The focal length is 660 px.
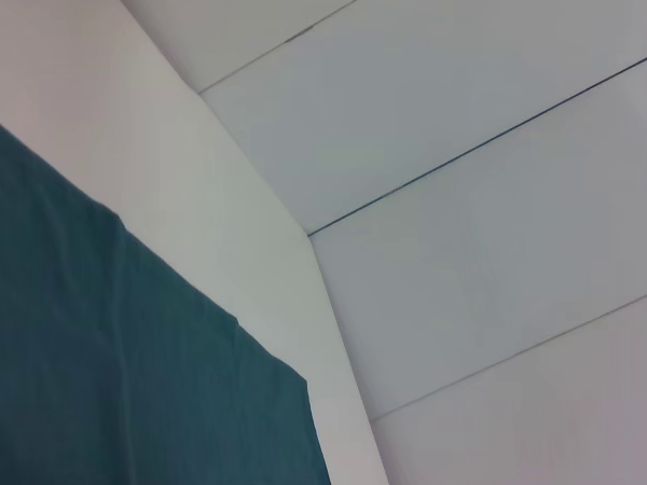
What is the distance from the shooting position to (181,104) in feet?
2.940

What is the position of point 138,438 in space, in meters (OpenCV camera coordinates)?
(-0.116, 0.123, 0.411)

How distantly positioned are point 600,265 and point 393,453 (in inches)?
16.97

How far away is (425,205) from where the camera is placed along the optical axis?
1218 mm

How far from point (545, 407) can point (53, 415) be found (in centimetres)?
78.0

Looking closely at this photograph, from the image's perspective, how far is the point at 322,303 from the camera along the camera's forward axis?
113.1cm

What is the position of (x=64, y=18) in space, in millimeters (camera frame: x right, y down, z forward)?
(-254, -219, 646)

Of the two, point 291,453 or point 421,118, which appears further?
point 421,118

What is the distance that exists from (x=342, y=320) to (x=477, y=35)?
525 mm

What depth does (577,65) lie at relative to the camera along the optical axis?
114.9cm

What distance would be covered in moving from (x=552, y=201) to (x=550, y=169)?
2.53 inches

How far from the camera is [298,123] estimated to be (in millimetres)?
1099

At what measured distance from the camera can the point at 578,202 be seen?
1.103 meters

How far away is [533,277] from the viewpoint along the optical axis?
3.501 ft

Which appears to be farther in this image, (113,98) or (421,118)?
(421,118)

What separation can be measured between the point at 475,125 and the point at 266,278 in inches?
21.16

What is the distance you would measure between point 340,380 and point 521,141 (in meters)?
0.556

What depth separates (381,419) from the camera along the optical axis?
3.436 feet

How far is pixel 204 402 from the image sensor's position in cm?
52.2

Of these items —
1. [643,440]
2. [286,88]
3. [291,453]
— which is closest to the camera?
[291,453]

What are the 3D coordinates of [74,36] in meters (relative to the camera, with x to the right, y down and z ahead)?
(-0.244, -0.203, 0.648)

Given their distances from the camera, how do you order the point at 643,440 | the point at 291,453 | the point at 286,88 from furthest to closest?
the point at 286,88, the point at 643,440, the point at 291,453

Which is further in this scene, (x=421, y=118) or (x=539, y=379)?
(x=421, y=118)
